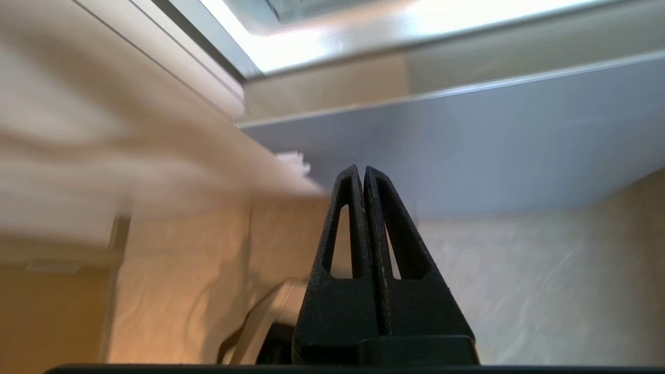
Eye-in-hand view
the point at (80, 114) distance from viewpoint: 54 cm
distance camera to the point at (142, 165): 77 cm
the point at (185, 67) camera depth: 44 cm
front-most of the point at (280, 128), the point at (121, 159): the point at (280, 128)
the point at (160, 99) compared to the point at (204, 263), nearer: the point at (160, 99)
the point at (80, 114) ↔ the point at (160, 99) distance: 15 cm
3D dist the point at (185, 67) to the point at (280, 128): 16 cm
